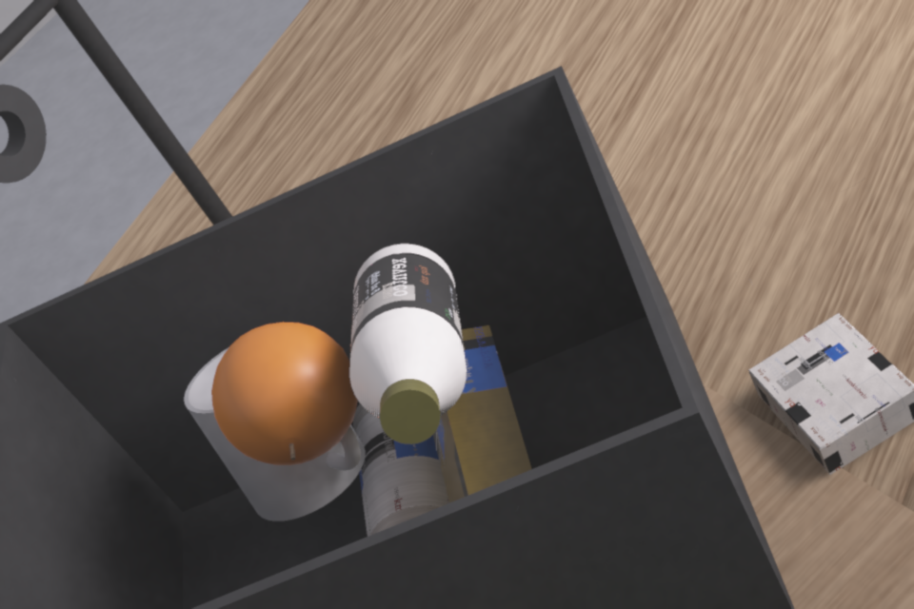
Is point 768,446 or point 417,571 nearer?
point 417,571

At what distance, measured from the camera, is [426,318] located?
72.6 cm

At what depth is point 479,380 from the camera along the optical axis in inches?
32.48

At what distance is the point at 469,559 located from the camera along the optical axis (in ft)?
2.169

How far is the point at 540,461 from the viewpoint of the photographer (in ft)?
3.050

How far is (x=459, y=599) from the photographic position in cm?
68.0

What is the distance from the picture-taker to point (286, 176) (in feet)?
4.267

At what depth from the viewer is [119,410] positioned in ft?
3.163

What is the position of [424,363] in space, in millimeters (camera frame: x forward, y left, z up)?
(704, 17, -30)

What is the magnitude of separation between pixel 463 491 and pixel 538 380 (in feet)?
0.667

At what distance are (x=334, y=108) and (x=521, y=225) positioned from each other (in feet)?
1.591

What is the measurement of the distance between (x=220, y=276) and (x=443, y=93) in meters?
0.447

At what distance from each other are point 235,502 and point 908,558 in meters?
0.485

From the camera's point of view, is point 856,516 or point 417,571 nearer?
point 417,571

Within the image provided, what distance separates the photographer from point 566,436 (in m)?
0.935

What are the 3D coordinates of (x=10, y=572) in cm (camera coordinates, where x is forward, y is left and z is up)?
(78.5, 25.3, -15.2)

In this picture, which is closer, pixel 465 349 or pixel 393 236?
pixel 465 349
